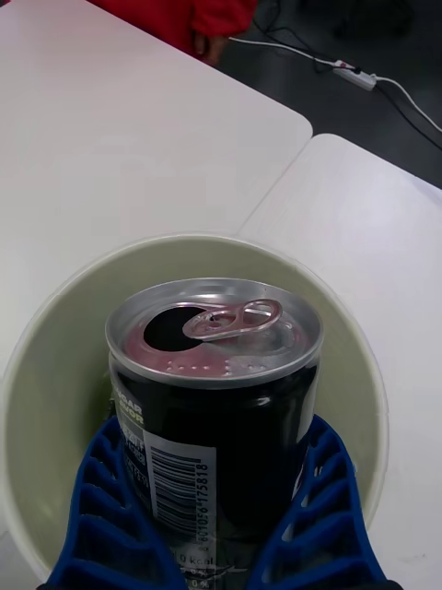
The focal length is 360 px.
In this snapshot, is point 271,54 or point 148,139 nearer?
point 148,139

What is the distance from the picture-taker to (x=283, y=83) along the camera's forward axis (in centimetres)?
186.0

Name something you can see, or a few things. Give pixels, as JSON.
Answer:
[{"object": "can", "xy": [217, 370]}]

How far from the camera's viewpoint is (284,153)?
1.857 ft

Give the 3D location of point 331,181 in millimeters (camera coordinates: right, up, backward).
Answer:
(171, 177, -551)

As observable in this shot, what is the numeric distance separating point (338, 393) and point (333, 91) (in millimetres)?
2032

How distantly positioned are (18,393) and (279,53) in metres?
2.278

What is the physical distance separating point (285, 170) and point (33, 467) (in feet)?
1.653

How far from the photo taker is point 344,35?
2.040 meters

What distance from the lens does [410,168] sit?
1669 mm

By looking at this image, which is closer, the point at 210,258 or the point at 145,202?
the point at 210,258

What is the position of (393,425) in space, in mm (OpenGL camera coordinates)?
(200, -148, -414)

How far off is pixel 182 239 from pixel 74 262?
0.294 metres

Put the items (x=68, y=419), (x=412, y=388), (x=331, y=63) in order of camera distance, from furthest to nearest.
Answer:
(x=331, y=63)
(x=412, y=388)
(x=68, y=419)

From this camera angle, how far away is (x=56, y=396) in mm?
225

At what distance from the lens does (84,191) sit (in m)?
0.514

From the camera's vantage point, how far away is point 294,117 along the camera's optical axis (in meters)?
0.600

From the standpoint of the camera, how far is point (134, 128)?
0.566 m
